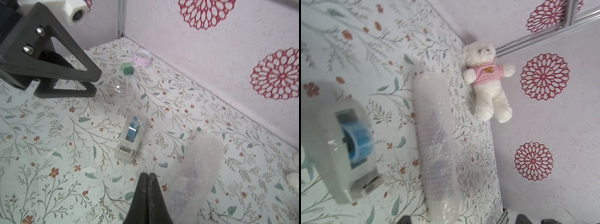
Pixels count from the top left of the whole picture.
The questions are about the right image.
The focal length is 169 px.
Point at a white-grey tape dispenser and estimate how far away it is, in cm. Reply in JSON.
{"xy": [340, 145], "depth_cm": 17.9}
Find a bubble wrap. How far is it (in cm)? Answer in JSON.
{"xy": [436, 148], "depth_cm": 32.1}
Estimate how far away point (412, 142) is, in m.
0.33
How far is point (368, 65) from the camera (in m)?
0.27
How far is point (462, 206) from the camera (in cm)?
44.9
